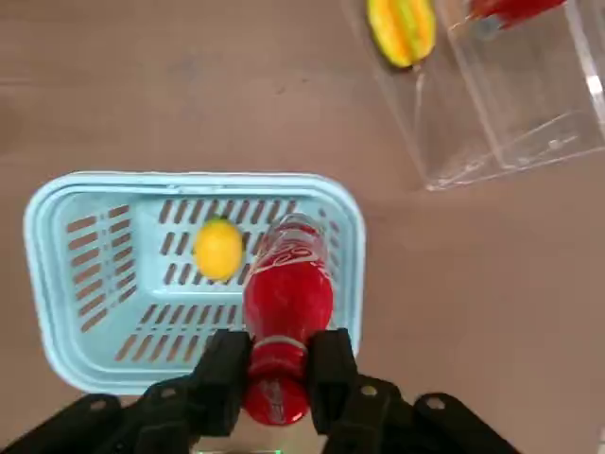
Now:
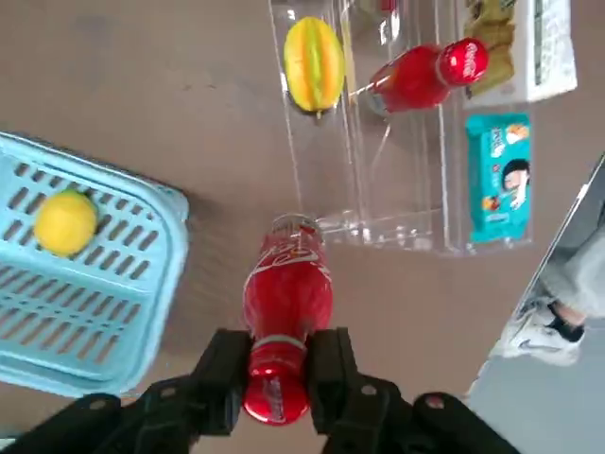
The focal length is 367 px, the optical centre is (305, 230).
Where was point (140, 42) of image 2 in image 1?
[230, 63]
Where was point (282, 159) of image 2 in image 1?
[388, 123]
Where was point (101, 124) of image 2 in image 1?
[218, 151]
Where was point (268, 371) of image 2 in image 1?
moved
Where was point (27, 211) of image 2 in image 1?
[178, 252]
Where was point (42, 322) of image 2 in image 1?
hidden
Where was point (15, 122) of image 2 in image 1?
hidden
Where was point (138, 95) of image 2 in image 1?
[242, 112]
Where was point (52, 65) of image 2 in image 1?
[163, 114]
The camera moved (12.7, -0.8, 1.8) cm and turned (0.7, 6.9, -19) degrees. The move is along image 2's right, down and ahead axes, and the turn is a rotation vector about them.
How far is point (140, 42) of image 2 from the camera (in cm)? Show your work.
Same point in image 1: (230, 63)
Lens distortion: small
With the camera's turn undone = (230, 63) rotated by (-0.7, -6.9, 19) degrees = (244, 42)
Disparity in x = 244 - 140 = 104 px
Pixels from centre = 244 - 305 = -61 px
Depth = (focal length * move right - pixels from centre * move ahead) / disparity = (367 * 12.7 - (-61) * 1.8) / 104 = (4660.9 - (-109.8)) / 104 = 4770.7 / 104 = 45.9 cm
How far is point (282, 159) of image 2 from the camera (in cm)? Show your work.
Same point in image 1: (388, 123)
Lens distortion: small
With the camera's turn undone = (388, 123) rotated by (-0.7, -6.9, 19) degrees = (372, 155)
Disparity in x = 372 - 282 = 90 px
Pixels from centre = 372 - 305 = 67 px
Depth = (focal length * move right - pixels from centre * move ahead) / disparity = (367 * 12.7 - 67 * 1.8) / 90 = (4660.9 - 120.6) / 90 = 4540.3 / 90 = 50.4 cm
